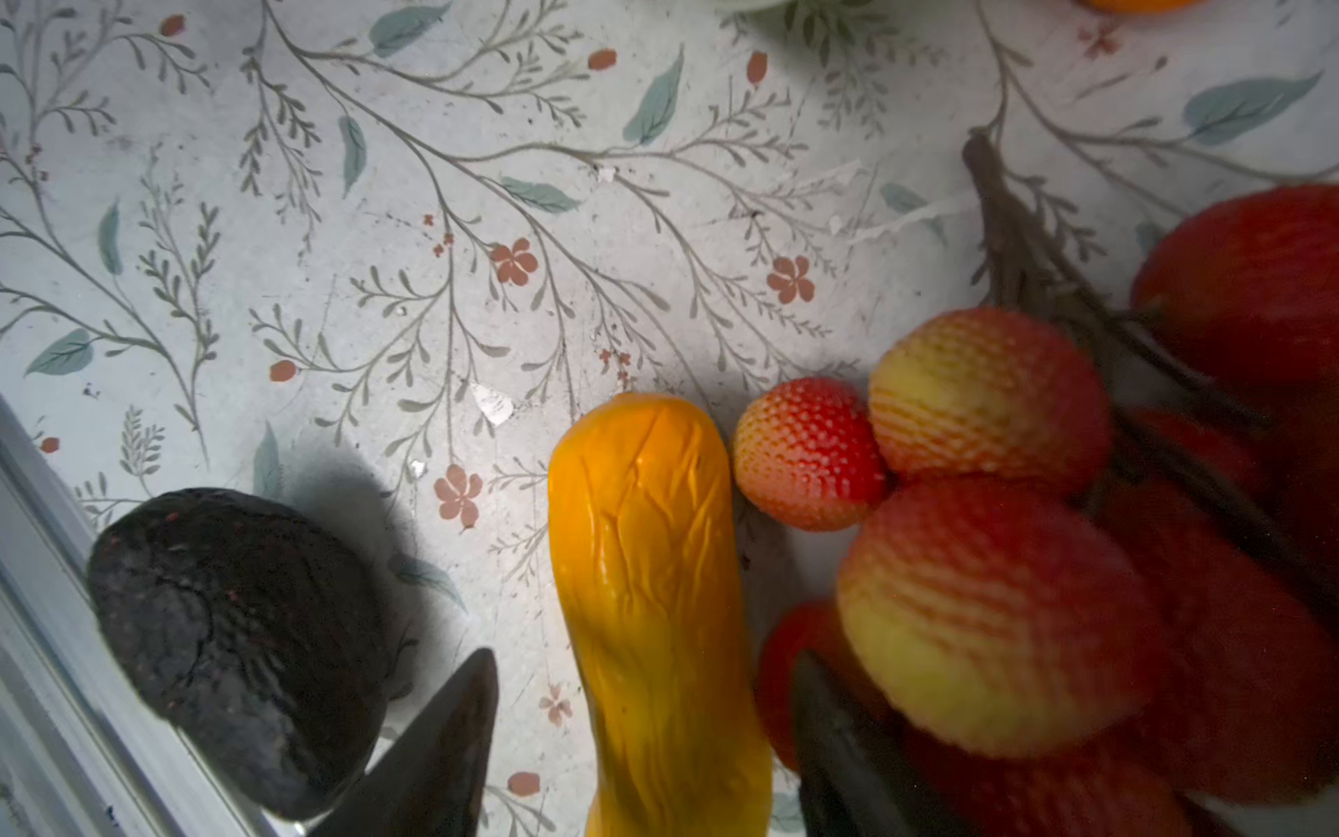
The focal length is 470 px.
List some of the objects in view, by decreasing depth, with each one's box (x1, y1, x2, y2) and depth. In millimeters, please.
black avocado: [88, 488, 388, 820], 116 mm
orange fruit: [733, 377, 891, 531], 104 mm
yellow squash: [549, 395, 771, 837], 103 mm
orange fruit: [869, 308, 1112, 495], 75 mm
orange fruit: [836, 477, 1170, 757], 61 mm

